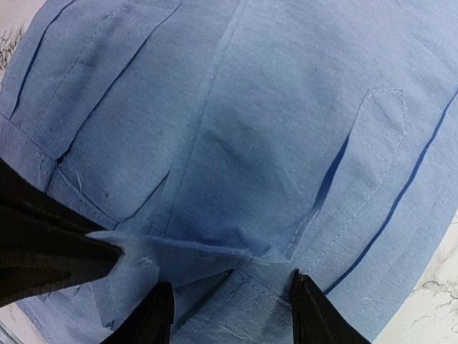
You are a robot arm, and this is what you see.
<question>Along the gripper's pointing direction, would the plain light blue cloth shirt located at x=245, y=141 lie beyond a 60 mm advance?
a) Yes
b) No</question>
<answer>b)</answer>
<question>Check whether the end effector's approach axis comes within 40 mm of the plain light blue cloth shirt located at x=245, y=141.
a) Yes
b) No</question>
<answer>b)</answer>
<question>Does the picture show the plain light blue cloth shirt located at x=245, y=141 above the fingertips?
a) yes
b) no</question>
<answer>a)</answer>
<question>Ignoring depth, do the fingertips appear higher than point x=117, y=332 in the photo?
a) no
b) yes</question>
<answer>b)</answer>
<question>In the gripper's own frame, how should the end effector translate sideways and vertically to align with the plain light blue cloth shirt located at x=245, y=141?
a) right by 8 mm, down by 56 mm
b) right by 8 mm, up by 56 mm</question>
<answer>b)</answer>
